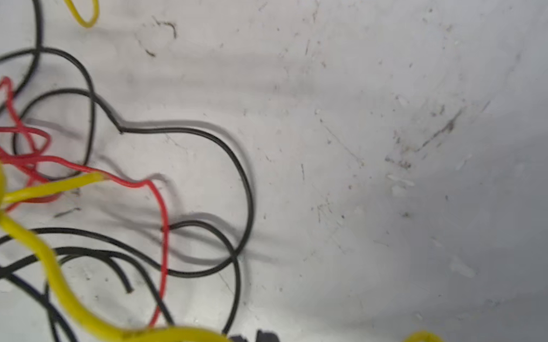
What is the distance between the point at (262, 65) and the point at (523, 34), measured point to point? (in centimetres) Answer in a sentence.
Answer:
As the crow flies, the point at (262, 65) to the point at (523, 34) is 10.9 centimetres.
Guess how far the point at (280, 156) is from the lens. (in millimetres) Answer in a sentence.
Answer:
The camera is separated from the point at (280, 156) by 170 millimetres.
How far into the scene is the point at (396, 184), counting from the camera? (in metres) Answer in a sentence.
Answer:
The depth of the point at (396, 184) is 0.159 metres.
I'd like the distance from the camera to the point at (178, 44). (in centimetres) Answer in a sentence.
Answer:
Relative to the camera, the point at (178, 44) sits at a depth of 18.3 centimetres.
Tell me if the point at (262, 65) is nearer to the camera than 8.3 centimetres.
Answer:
No
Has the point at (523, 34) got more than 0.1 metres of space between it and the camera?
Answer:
Yes
